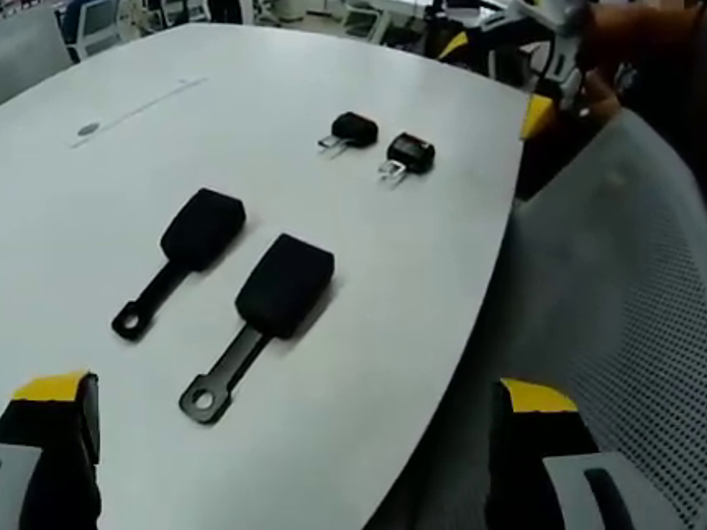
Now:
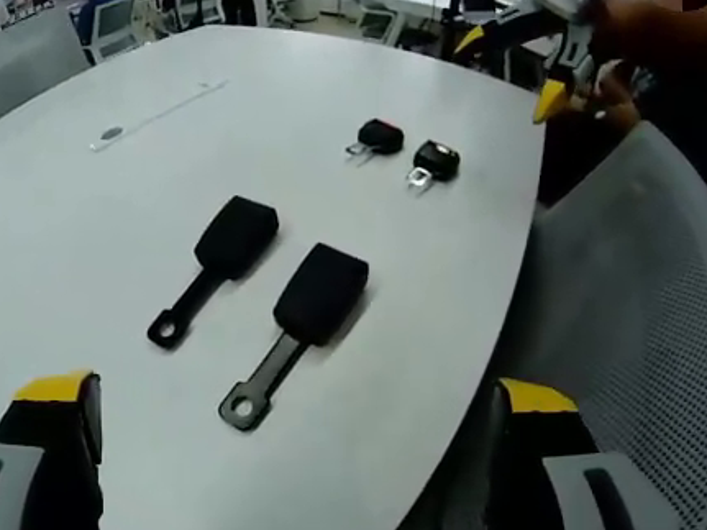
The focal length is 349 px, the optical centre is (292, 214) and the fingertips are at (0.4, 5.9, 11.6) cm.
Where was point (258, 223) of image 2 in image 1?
[224, 215]
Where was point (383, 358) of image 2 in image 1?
[349, 351]
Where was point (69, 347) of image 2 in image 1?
[40, 340]
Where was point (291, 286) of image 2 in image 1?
[253, 277]
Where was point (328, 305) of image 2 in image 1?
[292, 296]
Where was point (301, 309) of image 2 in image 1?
[263, 300]
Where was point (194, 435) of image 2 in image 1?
[157, 429]
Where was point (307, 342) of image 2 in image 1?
[270, 334]
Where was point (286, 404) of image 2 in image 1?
[248, 397]
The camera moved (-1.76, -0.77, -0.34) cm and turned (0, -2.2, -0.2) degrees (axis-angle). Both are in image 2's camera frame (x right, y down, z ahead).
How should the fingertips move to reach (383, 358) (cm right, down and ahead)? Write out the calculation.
Match in image 1: (349, 351)
Lens distortion: too large to triangulate
Estimated depth ≈ 23.6 cm
Right of the camera ≈ 6.7 cm
Down from the camera ≈ 10.6 cm
Offset = (right, down, depth) - fingertips = (6.7, 10.6, 23.6) - (0.4, 5.9, 11.6) = (6.3, 4.7, 12.0) cm
Between the fingers? no
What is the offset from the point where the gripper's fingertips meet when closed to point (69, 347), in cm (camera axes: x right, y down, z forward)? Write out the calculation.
Match in image 1: (40, 340)
Lens distortion: too large to triangulate
Estimated depth ≈ 24.1 cm
Right of the camera ≈ -19.3 cm
Down from the camera ≈ 11.5 cm
Offset = (right, down, depth) - fingertips = (-19.3, 11.5, 24.1) - (0.4, 5.9, 11.6) = (-19.7, 5.6, 12.5) cm
Between the fingers? no
